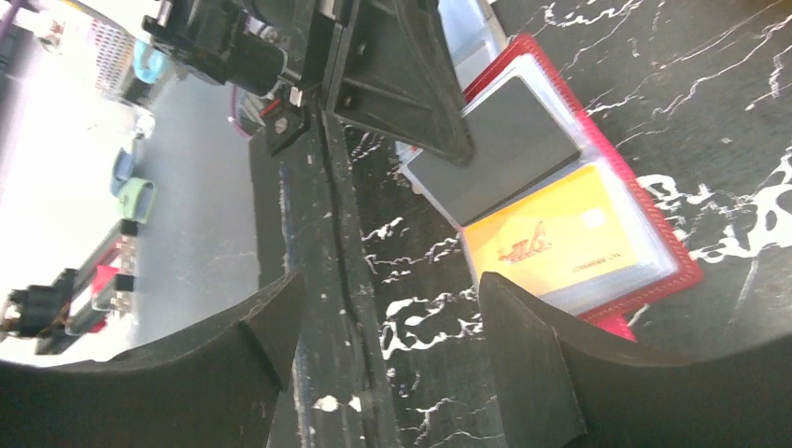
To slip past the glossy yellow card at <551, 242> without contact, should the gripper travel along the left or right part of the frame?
left
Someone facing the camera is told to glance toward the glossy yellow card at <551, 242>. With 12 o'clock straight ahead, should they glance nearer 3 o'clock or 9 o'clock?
9 o'clock
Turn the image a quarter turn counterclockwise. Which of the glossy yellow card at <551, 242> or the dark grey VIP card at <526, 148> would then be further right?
the glossy yellow card
